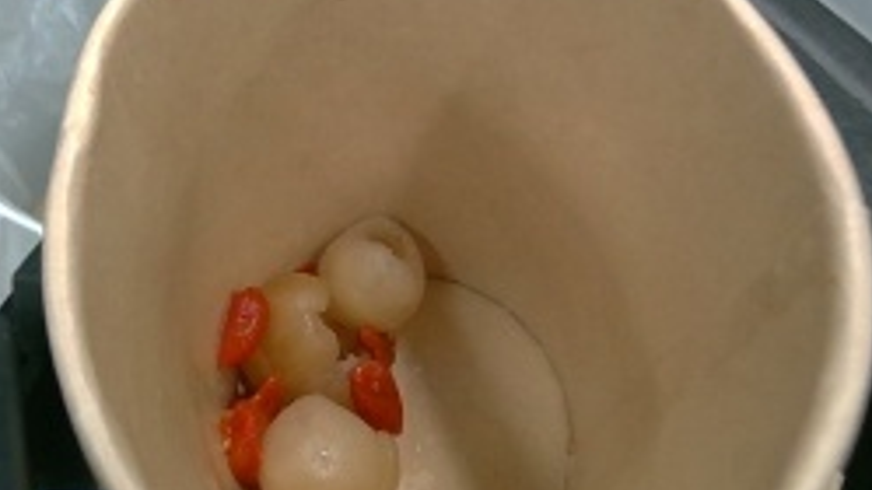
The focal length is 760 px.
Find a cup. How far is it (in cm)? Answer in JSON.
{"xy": [439, 159], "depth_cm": 14.5}
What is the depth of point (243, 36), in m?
0.097
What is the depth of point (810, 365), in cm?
6.6
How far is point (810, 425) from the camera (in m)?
0.061
